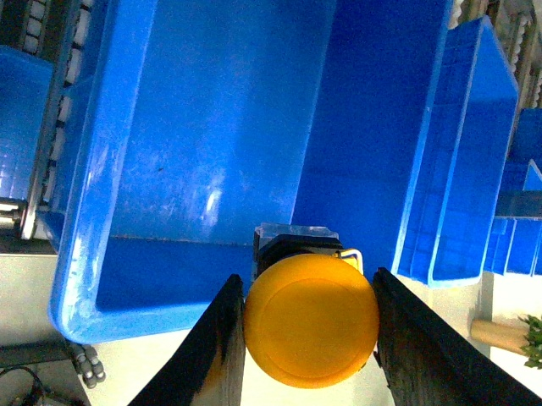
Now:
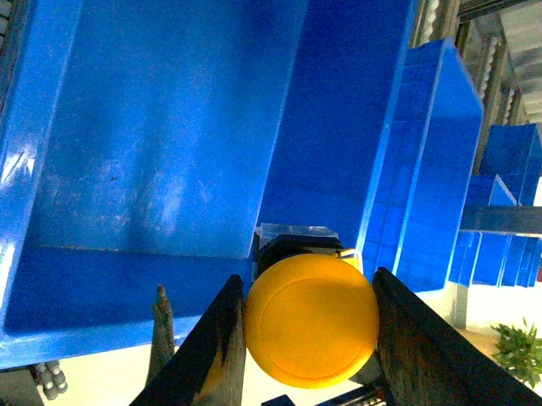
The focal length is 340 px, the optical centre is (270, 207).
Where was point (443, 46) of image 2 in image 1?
[480, 26]
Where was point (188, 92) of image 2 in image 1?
[227, 82]
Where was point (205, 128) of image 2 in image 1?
[244, 117]
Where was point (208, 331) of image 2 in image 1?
on the gripper
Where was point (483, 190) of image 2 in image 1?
[517, 176]
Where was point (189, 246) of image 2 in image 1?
[231, 235]
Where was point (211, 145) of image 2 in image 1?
[249, 135]
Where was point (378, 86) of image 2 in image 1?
[418, 69]
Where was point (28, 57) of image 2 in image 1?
[113, 44]
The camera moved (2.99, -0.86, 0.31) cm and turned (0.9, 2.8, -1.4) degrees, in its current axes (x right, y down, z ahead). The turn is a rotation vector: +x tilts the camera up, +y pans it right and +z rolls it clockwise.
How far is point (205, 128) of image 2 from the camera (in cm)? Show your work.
Same point in image 1: (244, 117)
Lens distortion: small
Corrected for the turn = (244, 117) rotated by (-0.9, -2.8, 1.4) degrees = (230, 121)
Shift in x = 230 - 205 = 25 px
Pixels from centre = 230 - 270 = -40 px
Depth = (focal length · move right - pixels from centre · move ahead) / shift = (340 · 2.99 - (-40) · 0.31) / 25 = (1016.6 - (-12.4)) / 25 = 1029 / 25 = 41.2 cm
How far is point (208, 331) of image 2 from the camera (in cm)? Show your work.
Same point in image 1: it moves with the camera, so can't triangulate
Estimated depth ≈ 7.5 cm
